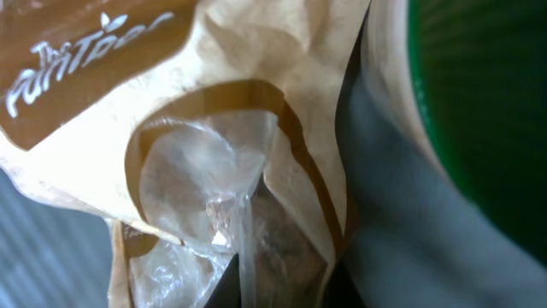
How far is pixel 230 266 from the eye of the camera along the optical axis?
0.237 feet

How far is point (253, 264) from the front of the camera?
76mm
